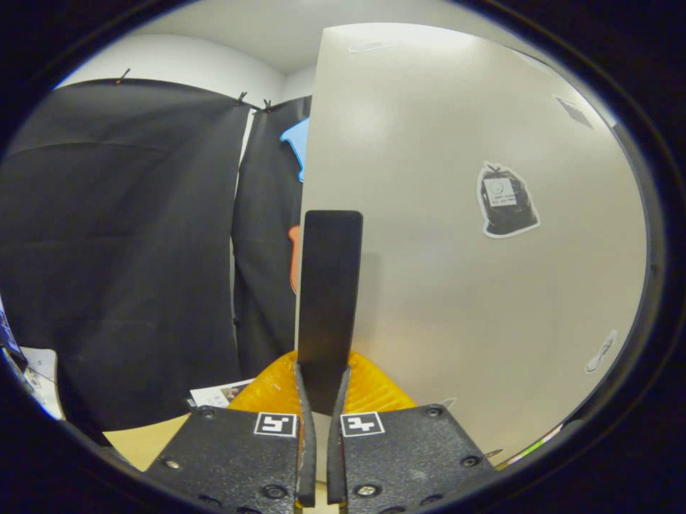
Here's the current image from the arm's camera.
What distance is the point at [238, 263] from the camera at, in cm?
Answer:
84
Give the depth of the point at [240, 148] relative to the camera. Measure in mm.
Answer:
778
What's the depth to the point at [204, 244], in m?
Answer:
0.70
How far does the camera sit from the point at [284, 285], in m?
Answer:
0.82
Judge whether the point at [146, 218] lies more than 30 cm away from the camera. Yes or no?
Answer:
Yes
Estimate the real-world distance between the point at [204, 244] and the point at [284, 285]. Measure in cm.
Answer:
34
